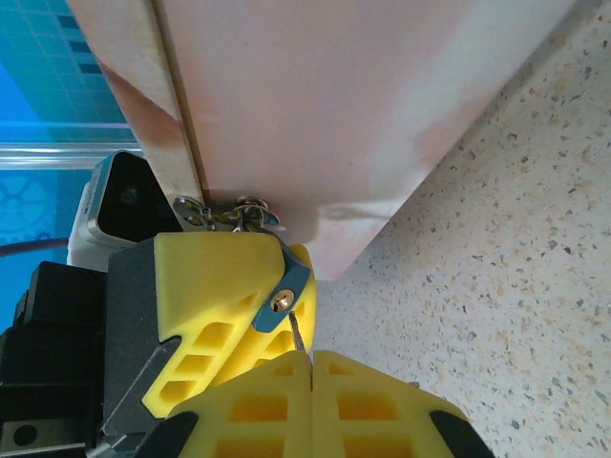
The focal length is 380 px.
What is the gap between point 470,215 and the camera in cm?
16.2

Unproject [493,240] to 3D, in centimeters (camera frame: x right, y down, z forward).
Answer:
(7.5, 0.3, 15.0)

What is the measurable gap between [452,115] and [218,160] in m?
0.06

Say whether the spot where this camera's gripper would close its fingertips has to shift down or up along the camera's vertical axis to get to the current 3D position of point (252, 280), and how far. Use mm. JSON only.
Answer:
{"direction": "up", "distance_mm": 21}

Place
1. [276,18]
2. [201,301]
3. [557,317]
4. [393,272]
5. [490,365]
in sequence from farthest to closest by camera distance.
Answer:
[393,272] → [490,365] → [557,317] → [201,301] → [276,18]

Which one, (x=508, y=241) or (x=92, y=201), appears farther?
(x=92, y=201)

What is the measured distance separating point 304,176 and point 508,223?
8.4 centimetres

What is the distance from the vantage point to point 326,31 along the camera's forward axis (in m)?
0.07

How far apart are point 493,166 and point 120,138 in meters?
0.80

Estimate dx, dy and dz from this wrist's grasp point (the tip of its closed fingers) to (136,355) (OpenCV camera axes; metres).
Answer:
(-0.050, 0.000, 0.012)

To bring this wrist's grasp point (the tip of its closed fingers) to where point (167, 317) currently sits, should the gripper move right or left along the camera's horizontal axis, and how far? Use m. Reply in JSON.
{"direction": "left", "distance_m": 0.038}

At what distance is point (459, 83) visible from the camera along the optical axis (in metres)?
0.08

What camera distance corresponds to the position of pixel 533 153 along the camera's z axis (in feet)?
0.42

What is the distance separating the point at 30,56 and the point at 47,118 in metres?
0.15

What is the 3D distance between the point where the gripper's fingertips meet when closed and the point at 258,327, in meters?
0.03

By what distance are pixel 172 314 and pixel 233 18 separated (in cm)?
7.1

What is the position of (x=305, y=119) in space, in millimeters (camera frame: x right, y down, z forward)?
(0, -27, 88)

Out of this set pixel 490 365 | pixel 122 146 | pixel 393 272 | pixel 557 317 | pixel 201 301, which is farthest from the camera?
pixel 122 146

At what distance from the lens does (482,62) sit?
0.07 m

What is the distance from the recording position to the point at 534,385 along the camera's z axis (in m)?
0.13

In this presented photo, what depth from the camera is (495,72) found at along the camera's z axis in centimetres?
7.7

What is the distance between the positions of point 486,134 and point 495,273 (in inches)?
2.22

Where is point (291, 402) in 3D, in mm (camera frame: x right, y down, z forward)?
(-3, 31, 68)

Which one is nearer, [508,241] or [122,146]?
[508,241]

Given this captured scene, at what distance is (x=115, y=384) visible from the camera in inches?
4.28

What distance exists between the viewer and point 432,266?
19.1 centimetres

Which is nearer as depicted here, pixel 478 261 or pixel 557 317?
pixel 557 317
